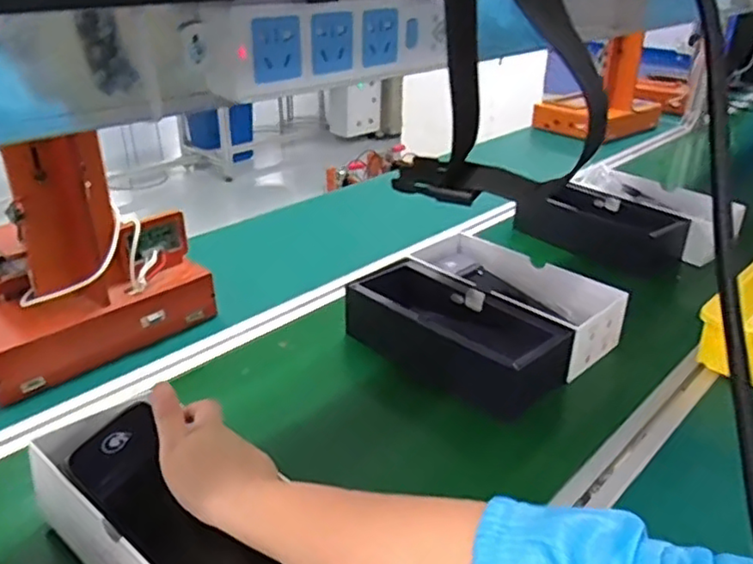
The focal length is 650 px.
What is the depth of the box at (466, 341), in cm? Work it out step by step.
Endpoints: (346, 287), (564, 383)
Physical size: about 28.5 cm
Apparent size = sqrt((564 - 346)^2 + (383 - 287)^2) = 238 px
Depth = focal length * physical size / apparent size = 650 * 28.5 / 238 = 77.8 cm
